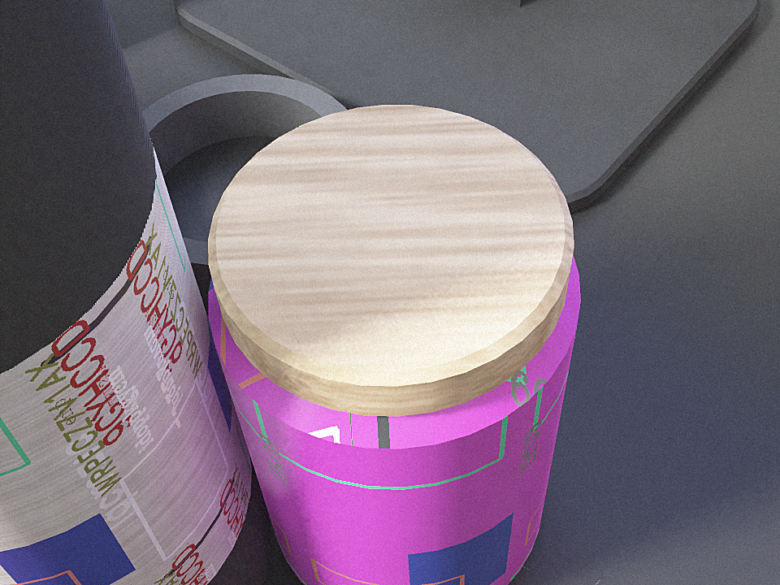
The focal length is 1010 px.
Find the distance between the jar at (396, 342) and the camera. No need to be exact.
7 inches
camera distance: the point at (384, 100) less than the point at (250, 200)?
no
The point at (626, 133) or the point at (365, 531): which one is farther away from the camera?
the point at (626, 133)
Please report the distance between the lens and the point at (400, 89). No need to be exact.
16 inches
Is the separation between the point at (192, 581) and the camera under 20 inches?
yes
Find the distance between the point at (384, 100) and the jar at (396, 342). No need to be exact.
9 inches
